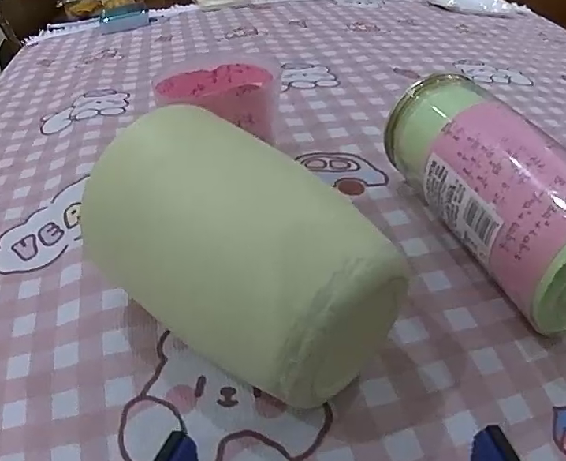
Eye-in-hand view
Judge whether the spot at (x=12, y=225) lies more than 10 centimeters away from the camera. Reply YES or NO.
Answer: YES
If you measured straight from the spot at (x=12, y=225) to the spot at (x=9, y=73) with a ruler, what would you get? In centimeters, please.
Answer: Looks like 33.3 centimeters.
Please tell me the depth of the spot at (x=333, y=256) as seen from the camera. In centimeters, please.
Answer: Depth: 13.1 centimeters.
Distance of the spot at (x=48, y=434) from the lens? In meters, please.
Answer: I'd say 0.155 meters.
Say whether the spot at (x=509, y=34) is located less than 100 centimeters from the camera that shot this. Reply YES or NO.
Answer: YES
